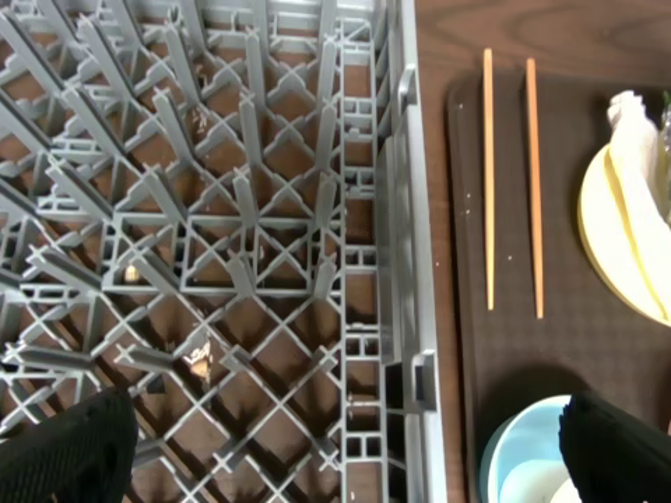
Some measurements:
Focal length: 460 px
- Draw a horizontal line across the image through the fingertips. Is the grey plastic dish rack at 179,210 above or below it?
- The grey plastic dish rack at 179,210 appears above the fingertips in the image.
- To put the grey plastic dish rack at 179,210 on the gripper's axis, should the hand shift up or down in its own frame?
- You'd move down.
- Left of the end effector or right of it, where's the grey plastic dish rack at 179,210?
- Left for the grey plastic dish rack at 179,210.
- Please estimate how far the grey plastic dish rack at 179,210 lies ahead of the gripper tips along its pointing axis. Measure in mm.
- Still 230 millimetres.
